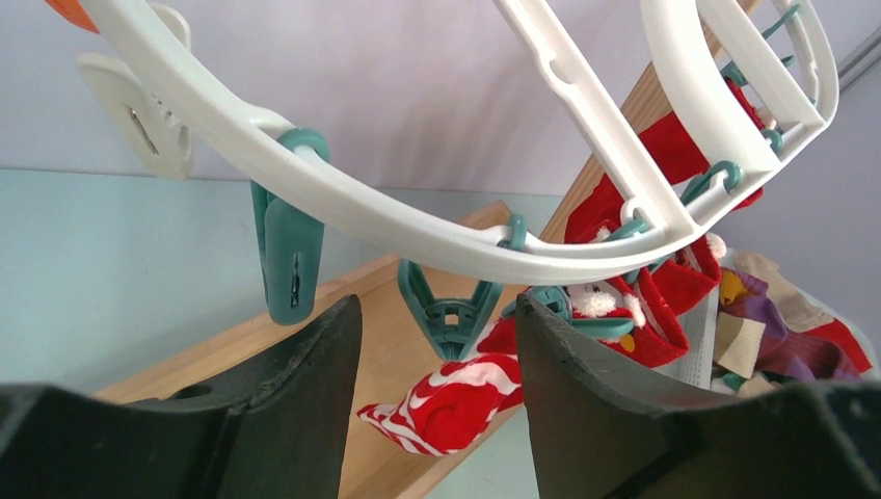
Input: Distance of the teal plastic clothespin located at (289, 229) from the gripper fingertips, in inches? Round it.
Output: 2
